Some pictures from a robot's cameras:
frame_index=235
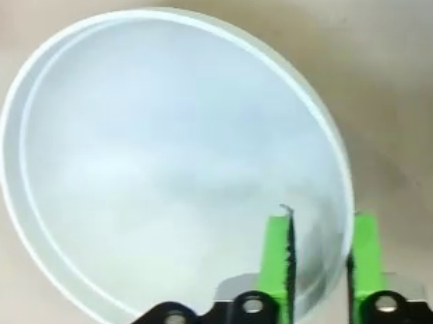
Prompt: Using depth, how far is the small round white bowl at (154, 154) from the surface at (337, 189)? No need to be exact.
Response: 3 inches

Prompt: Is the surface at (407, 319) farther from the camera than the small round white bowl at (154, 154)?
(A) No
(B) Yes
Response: (A) No

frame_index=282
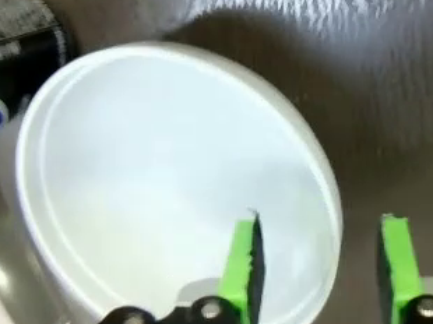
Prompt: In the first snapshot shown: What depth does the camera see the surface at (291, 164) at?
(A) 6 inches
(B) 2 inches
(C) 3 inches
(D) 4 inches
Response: (A) 6 inches

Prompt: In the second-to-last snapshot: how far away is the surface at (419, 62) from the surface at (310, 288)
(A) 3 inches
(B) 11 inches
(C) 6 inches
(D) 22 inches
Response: (A) 3 inches

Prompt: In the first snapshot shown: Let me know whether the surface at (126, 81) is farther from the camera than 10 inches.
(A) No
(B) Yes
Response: (A) No

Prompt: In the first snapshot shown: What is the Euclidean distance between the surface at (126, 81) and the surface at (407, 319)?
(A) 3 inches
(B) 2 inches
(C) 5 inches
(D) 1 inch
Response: (C) 5 inches

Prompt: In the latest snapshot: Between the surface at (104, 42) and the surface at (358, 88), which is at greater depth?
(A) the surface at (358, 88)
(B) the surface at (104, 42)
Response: (B) the surface at (104, 42)

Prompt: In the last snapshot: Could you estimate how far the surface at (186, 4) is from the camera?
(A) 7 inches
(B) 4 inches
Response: (A) 7 inches

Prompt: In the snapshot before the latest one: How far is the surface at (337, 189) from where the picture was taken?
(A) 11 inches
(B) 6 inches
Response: (B) 6 inches

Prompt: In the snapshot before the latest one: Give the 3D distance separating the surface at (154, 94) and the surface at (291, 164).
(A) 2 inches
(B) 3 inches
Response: (A) 2 inches

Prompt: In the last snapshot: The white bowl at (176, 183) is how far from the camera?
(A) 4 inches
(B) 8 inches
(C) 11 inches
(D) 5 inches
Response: (B) 8 inches

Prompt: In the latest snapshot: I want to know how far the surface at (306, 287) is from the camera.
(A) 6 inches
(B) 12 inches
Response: (A) 6 inches

